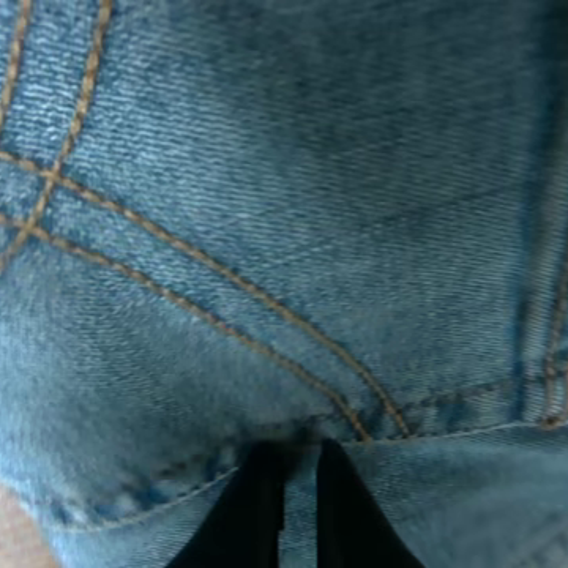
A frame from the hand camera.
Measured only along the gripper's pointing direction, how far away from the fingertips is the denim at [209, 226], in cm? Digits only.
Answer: 2.6
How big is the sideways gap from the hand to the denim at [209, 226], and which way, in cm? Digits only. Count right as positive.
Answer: -1.8
